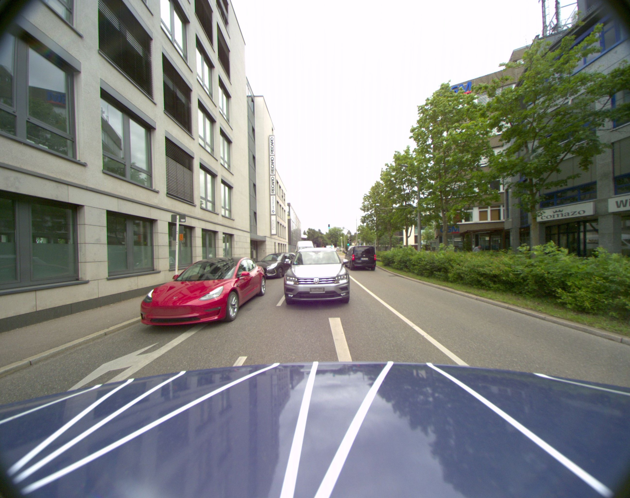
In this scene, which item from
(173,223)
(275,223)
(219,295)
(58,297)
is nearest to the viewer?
(219,295)

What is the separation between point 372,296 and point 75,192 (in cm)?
901

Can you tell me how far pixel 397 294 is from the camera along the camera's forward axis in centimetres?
828

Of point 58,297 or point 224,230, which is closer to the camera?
point 58,297

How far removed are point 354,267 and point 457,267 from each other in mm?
6969

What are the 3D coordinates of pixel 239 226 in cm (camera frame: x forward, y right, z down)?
(1764, -613, -198)

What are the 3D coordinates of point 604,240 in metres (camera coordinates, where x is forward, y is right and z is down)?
(11.80, 15.39, -0.59)

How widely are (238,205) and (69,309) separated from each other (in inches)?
519

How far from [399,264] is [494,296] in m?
7.99

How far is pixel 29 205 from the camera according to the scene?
192 inches

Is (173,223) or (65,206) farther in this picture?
(173,223)

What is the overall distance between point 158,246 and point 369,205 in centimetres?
3602

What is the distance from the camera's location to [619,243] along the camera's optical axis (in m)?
13.9

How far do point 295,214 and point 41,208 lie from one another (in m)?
62.7

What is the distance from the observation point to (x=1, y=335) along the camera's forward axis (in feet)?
14.0

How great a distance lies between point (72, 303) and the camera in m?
5.53

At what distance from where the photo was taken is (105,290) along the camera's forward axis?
6384mm

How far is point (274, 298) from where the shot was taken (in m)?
7.97

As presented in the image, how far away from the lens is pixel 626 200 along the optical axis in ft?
35.4

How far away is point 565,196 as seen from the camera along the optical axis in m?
13.7

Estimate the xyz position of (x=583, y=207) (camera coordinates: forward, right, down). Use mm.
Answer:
(12526, 15127, -2495)

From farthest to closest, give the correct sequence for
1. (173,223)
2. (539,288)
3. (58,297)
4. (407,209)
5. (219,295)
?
(407,209) → (173,223) → (539,288) → (58,297) → (219,295)

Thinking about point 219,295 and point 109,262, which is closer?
point 219,295
